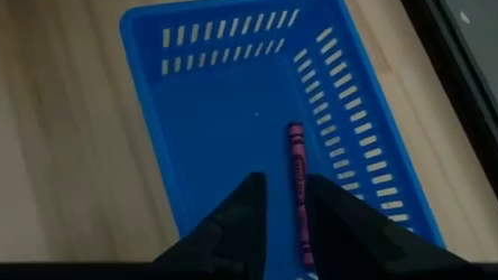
For alignment with the blue basket at x=363, y=123, would you move the gripper left or right? Answer in JSON.
Answer: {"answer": "right"}
How far forward is the blue basket at x=363, y=123, measured from the fingertips along where the gripper points, in inches? Answer in JSON.
Answer: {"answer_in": 3.3}
